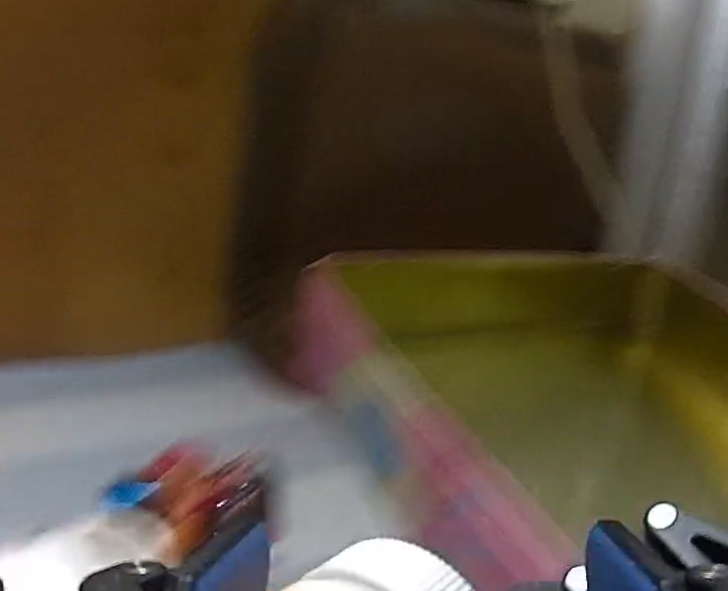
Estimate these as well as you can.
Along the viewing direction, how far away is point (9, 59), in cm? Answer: 40.9 centimetres
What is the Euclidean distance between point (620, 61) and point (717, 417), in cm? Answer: 35.9 centimetres
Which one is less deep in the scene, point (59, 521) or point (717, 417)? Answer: point (59, 521)
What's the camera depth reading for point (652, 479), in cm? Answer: 42.8 centimetres
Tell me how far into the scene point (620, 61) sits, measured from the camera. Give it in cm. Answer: 67.1 centimetres
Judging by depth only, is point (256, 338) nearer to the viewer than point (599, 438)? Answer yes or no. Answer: no
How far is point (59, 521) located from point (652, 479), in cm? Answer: 34.0 centimetres
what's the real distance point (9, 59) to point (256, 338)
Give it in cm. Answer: 26.2 centimetres
